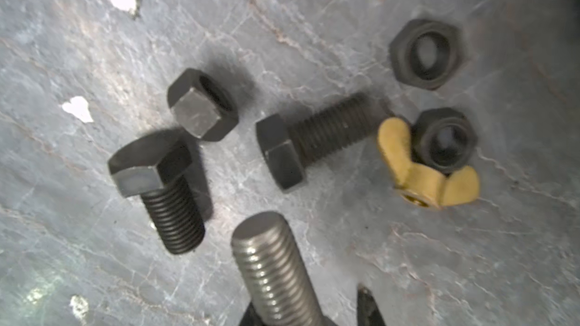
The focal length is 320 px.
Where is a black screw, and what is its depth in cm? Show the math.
Position in the image: (293, 147)
Opposite edges: (265, 160), (371, 104)
Size in pixels = √((371 − 265)² + (160 − 104)²) = 120 px
Physical size ≈ 4.0 cm
Distance from the camera = focal length × physical size ÷ size in pixels = 320 × 4.0 ÷ 120 = 10.7 cm
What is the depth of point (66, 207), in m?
0.12
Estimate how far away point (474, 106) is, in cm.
12.3
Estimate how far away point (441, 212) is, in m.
0.14
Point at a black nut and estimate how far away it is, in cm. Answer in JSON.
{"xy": [200, 103], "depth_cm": 9.5}
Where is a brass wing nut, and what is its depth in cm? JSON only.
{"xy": [433, 190], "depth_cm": 11.3}
